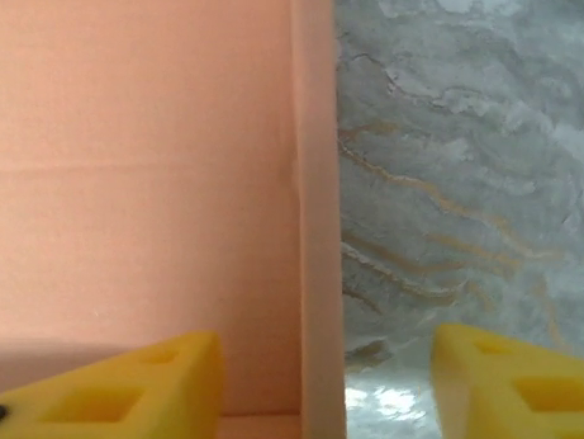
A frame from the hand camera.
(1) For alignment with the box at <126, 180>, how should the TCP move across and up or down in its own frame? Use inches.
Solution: The alignment correction needed for the box at <126, 180> in the gripper frame is 1.8 inches left and 0.8 inches up.
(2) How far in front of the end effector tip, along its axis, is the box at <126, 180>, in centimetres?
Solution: 3.1 centimetres from the fingertips.
